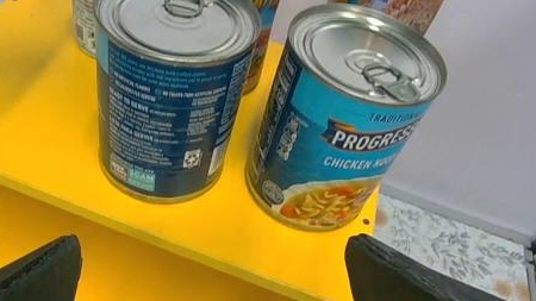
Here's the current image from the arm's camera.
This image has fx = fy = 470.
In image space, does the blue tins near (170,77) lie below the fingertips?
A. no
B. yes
A.
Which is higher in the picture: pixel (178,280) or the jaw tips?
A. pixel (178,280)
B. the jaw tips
B.
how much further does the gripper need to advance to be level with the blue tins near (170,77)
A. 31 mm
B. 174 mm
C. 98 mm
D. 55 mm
C.
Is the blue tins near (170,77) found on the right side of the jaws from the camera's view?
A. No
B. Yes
A.
